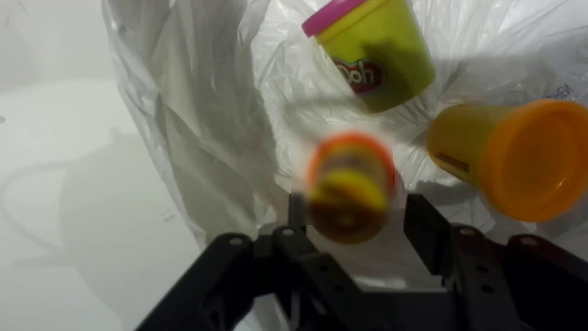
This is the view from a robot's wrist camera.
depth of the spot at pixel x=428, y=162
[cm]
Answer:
19.3 centimeters
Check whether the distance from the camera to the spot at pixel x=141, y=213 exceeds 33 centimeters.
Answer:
No
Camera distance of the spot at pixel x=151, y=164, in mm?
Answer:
239 millimeters
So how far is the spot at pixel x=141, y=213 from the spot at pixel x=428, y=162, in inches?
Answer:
8.1 inches
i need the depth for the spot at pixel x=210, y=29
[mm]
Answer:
180 millimeters
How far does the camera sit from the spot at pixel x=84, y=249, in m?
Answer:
0.277 meters
